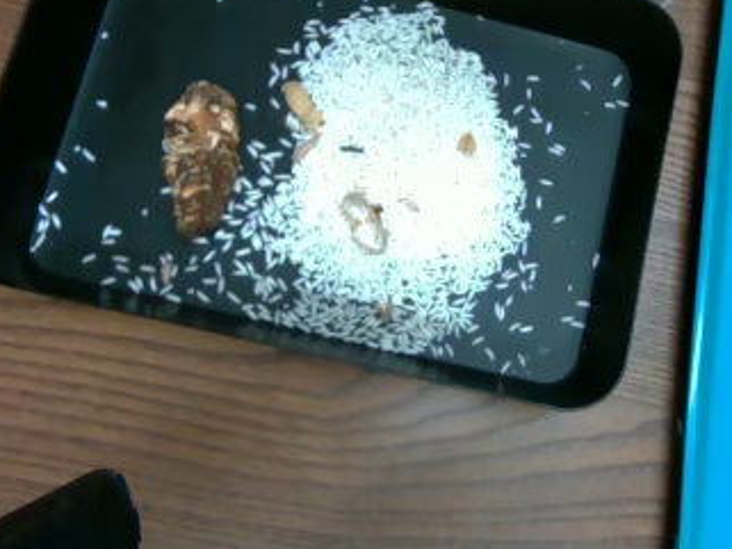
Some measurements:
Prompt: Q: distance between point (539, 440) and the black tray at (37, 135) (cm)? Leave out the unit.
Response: 25.5

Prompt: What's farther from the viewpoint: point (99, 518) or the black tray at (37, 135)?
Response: black tray at (37, 135)

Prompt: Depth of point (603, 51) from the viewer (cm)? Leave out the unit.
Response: 34.5

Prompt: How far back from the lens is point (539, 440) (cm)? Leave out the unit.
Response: 33.0

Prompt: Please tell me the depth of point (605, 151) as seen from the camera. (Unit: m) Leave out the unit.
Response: 0.341

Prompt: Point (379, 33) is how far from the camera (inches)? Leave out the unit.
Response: 13.8

